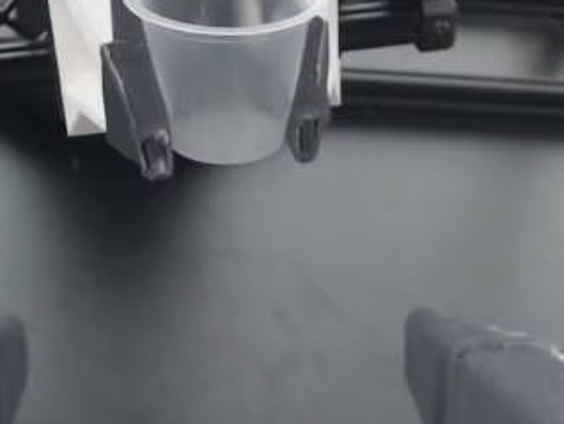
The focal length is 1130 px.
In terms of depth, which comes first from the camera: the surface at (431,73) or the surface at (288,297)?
the surface at (288,297)
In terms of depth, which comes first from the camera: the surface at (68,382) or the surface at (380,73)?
the surface at (68,382)
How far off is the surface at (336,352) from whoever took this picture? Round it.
approx. 46 centimetres
